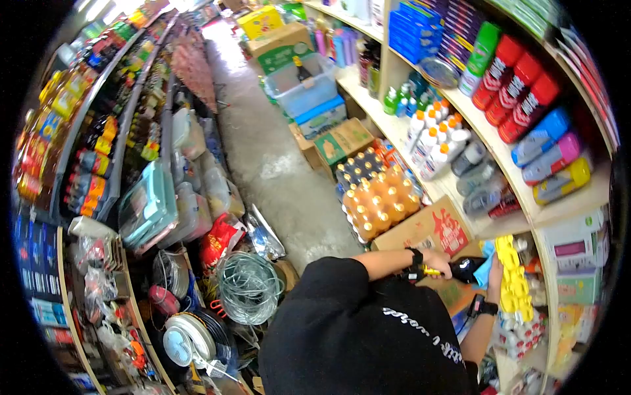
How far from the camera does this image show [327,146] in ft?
3.430

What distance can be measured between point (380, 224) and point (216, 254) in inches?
40.40

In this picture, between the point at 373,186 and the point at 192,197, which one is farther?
the point at 192,197

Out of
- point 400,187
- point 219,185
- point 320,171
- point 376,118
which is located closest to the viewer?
point 400,187

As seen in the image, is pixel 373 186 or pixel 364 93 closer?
pixel 373 186

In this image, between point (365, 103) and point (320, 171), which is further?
point (320, 171)

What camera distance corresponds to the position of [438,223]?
22.32 inches

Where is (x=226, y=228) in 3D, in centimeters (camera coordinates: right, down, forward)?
(-56.3, 18.8, 113.4)

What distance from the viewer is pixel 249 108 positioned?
1776 mm

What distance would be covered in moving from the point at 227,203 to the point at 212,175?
10.73 inches

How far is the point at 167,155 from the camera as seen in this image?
91.0cm

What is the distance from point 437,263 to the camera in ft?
1.542

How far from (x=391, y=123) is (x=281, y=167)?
98.5cm

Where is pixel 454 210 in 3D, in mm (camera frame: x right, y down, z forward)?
(457, 46, 564)

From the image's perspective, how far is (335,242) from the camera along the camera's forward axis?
1386mm

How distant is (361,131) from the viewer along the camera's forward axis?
1.068 m

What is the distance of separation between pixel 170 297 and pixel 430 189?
129.8cm

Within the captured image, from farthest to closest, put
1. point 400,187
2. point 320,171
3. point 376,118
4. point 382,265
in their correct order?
1. point 320,171
2. point 376,118
3. point 400,187
4. point 382,265

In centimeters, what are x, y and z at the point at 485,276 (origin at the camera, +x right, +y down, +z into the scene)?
(48.0, 22.5, 39.2)

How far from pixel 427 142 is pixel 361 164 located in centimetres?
40.4

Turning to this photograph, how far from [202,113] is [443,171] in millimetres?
2651

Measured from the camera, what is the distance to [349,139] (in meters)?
1.048

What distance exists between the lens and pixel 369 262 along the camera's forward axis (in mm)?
449
